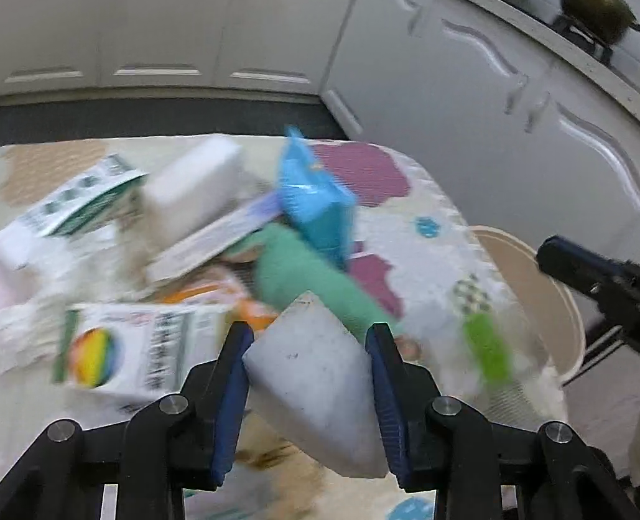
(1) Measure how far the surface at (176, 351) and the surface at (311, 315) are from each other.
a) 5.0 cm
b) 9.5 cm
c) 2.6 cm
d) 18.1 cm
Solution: b) 9.5 cm
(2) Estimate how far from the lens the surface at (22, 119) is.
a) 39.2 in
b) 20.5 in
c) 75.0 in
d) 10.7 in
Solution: a) 39.2 in
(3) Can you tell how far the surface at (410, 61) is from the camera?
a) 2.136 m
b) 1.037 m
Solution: b) 1.037 m
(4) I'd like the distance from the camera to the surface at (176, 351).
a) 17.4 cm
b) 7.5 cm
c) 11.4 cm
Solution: a) 17.4 cm
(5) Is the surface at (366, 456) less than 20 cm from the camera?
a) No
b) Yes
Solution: b) Yes
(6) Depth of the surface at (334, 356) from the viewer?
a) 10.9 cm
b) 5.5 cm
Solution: a) 10.9 cm
